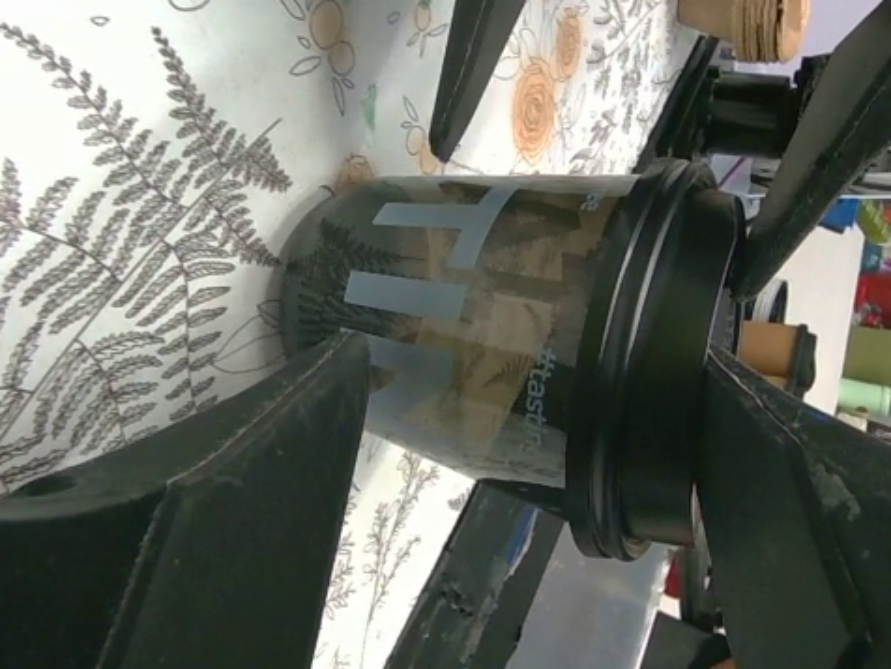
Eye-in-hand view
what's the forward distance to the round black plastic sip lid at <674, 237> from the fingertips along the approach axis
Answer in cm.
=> 1.2 centimetres
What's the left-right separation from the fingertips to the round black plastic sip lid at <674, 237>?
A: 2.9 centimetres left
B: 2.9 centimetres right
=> B
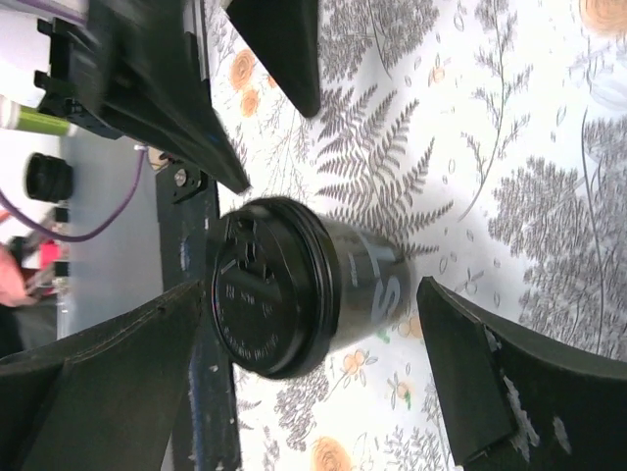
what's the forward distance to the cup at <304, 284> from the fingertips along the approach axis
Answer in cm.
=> 0.7 centimetres
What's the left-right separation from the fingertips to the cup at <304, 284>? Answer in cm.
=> 0.3 centimetres left
